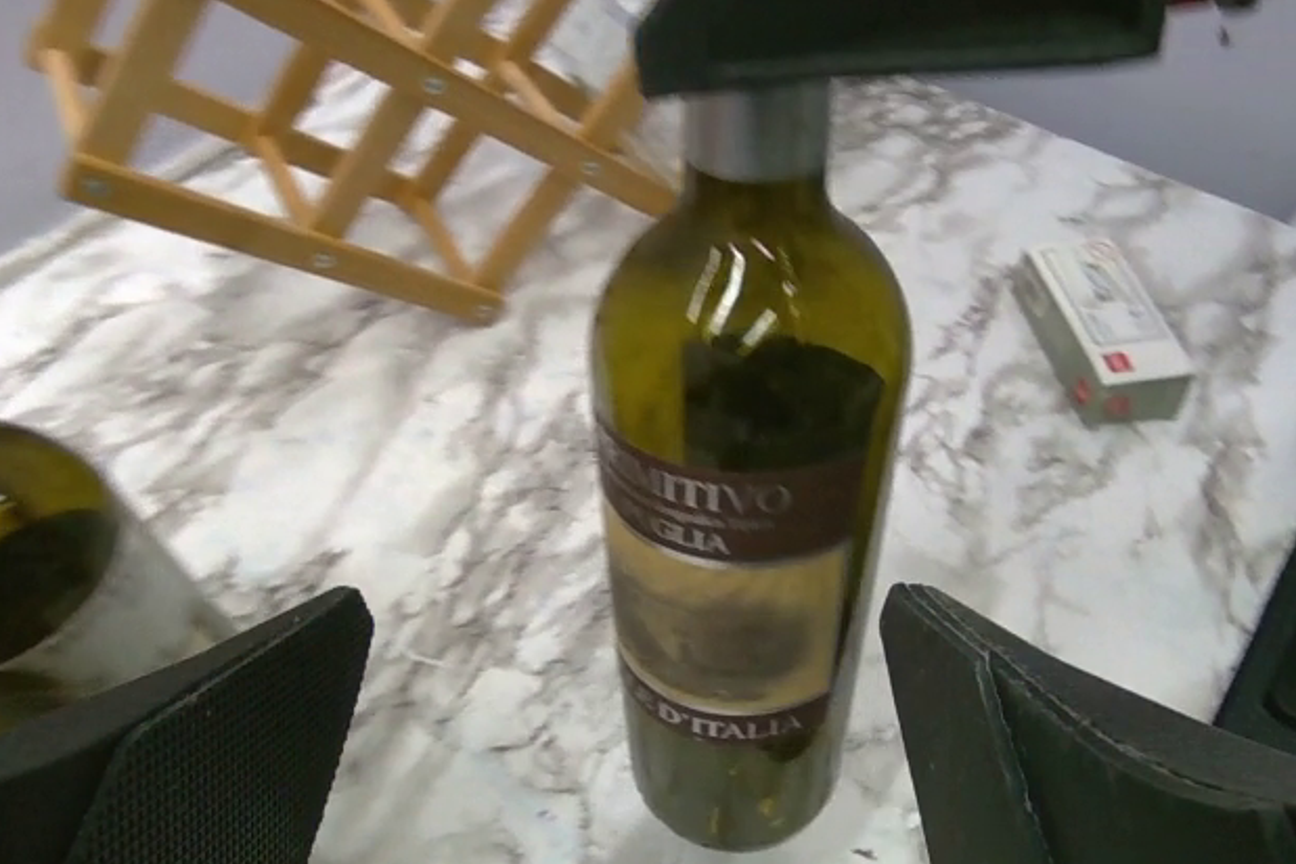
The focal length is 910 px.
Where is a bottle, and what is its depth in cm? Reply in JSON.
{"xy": [748, 333], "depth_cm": 18.0}
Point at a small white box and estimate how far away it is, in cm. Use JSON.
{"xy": [1119, 356], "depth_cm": 48.5}
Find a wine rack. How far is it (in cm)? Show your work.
Position in the image: (415, 40)
Edges: (70, 150), (635, 150)
Size in the image = 635 − 70 = 565 px
Actual size ≈ 28.5 cm
Distance from the camera = focal length × actual size / size in the image = 910 × 28.5 / 565 = 45.9 cm
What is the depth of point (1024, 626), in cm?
43.1
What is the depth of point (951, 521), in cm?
46.5
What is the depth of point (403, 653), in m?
0.43
